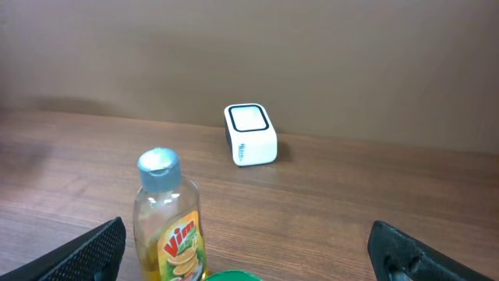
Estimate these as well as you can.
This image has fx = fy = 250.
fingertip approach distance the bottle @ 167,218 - 3.3 in.
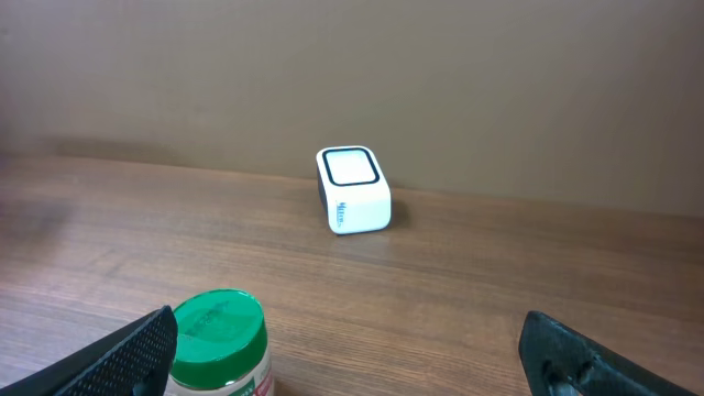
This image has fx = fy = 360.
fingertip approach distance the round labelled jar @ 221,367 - 2.5 in.
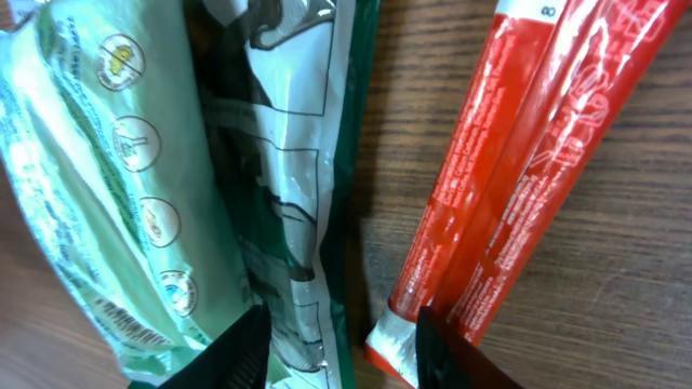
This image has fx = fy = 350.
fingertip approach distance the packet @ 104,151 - 0.3 in.
